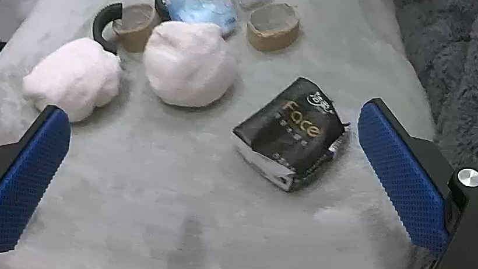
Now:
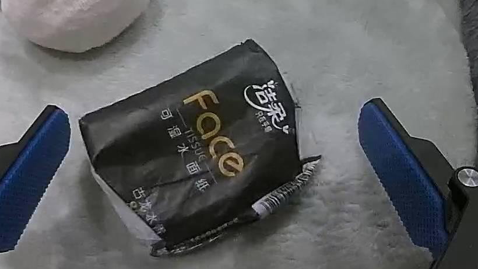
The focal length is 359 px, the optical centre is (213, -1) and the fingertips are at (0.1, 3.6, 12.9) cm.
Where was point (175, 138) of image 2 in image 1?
[284, 125]
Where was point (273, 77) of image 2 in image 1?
[317, 90]
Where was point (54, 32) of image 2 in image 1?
[197, 93]
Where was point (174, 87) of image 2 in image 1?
[275, 103]
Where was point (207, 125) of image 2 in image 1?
[296, 117]
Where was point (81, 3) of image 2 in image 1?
[211, 74]
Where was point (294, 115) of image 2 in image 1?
[332, 105]
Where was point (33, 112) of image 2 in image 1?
[190, 144]
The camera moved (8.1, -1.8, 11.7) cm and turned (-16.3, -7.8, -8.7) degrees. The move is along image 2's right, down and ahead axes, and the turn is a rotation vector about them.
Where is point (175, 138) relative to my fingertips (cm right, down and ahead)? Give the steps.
Match in image 1: (284, 125)
Lens distortion: small
Without the rotation = (284, 125) rotated by (16.3, 7.8, 8.7) degrees = (319, 33)
Parallax in x = 319 - 175 = 144 px
Pixels from centre = 319 - 213 = 106 px
Depth = (focal length × move right - pixels from centre × move ahead) / parallax = (359 × 8.1 - 106 × 11.7) / 144 = (2907.9 - 1240.2) / 144 = 1667.7 / 144 = 11.6 cm
Right of the camera ≈ -1.3 cm
Down from the camera ≈ 4.7 cm
Offset = (right, down, depth) - fingertips = (-1.3, 4.7, 11.6) - (0.1, 3.6, 12.9) = (-1.4, 1.1, -1.3) cm
If I closed now, would that point be between the fingertips? yes
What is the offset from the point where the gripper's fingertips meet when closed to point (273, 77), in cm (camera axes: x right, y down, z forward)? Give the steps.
Match in image 1: (317, 90)
Lens distortion: too large to triangulate
Depth by eye ≈ 12.3 cm
Right of the camera = (x - centre x) × depth / focal length = (273 - 213) × 12.3 / 359 = 2.1 cm
Down from the camera = (y - centre y) × depth / focal length = (77 - (-1)) × 12.3 / 359 = 2.7 cm
Offset = (right, down, depth) - fingertips = (2.1, 2.7, 12.3) - (0.1, 3.6, 12.9) = (2.0, -0.9, -0.6) cm
If I closed now, would that point be between the fingertips? maybe
